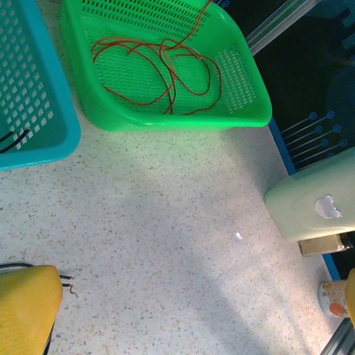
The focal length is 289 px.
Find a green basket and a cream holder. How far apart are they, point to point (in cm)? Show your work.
Green basket: at (184, 122), depth ≈ 38.5 cm
Cream holder: at (316, 208), depth ≈ 52.8 cm
Difference in the image plane ≈ 27.0 cm
Depth difference = 52.8 − 38.5 = 14.3 cm
Distance = √(difference in the image plane² + depth difference²) = √(27.0² + 14.3²) = 30.6 cm
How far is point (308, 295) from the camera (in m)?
0.588
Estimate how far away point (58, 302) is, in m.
0.094
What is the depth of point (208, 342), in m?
0.399
